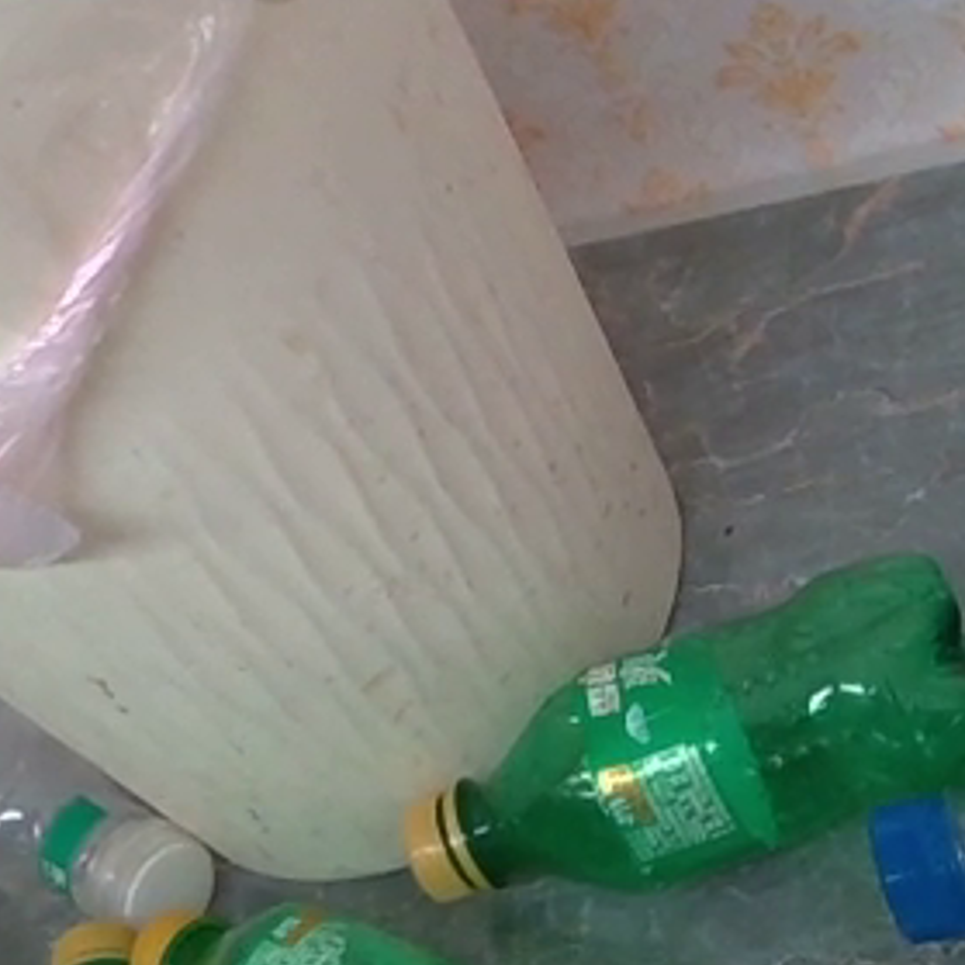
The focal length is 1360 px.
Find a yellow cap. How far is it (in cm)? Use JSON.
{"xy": [447, 873], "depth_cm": 37.9}
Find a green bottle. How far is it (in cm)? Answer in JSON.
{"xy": [707, 752], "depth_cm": 33.6}
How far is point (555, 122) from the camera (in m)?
0.621
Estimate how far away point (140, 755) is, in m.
0.390
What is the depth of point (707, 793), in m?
0.337
